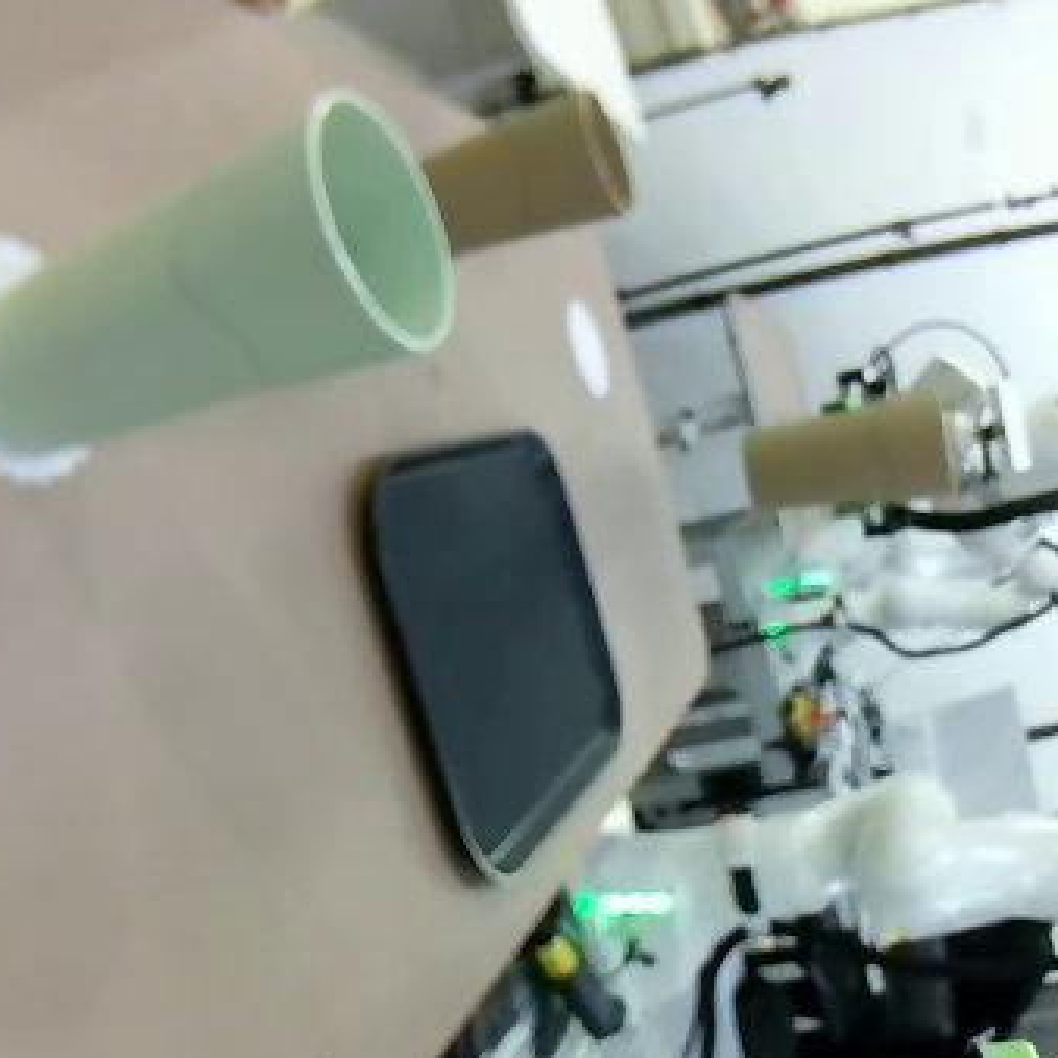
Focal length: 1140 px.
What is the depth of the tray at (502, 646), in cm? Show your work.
Real span ~ 26.2 cm
Opposite edges: (442, 448), (550, 834)
Apparent span = sqrt((550 - 442)**2 + (834 - 448)**2) = 401 px
Depth = focal length * real span / apparent span = 1140 * 26.2 / 401 = 74.5 cm
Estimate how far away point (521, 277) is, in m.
0.959
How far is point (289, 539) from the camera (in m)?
0.546
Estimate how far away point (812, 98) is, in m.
3.536
